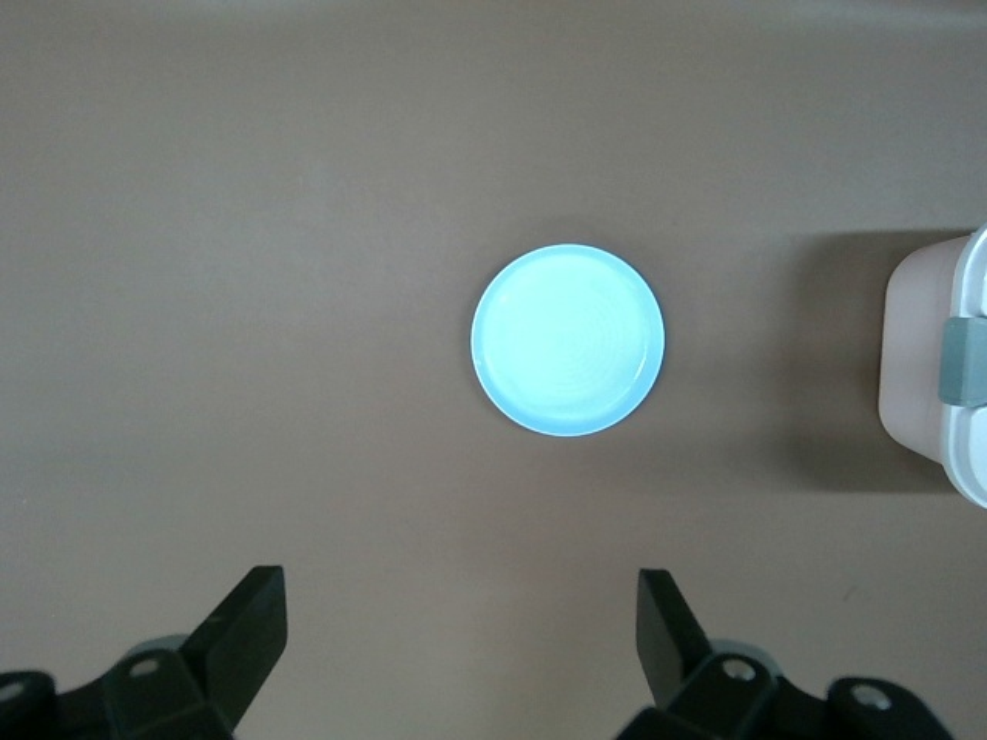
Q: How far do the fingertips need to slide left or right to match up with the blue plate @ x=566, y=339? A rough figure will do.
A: right: 3 in
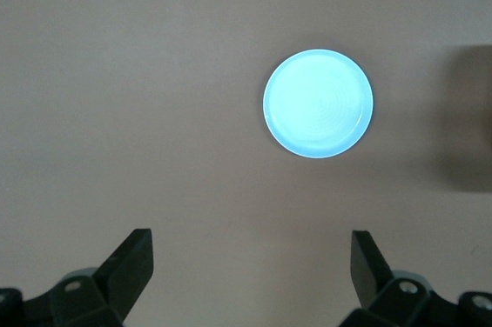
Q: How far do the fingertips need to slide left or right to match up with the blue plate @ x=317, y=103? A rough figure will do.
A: right: 3 in
